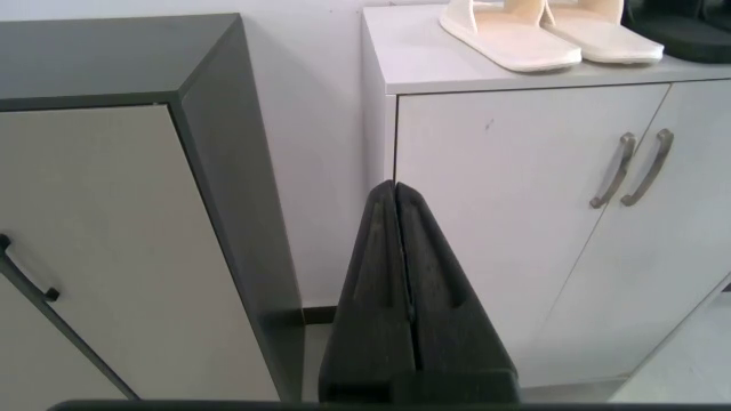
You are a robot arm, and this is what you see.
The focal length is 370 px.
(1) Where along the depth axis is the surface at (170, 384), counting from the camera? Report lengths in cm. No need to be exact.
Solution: 70
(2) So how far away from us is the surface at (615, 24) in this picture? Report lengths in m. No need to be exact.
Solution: 0.43
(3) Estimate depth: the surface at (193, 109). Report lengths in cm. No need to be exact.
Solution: 36
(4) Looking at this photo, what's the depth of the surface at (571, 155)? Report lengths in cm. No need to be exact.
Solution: 41
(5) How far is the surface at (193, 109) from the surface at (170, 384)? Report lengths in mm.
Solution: 580
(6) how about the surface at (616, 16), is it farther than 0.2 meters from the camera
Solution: yes
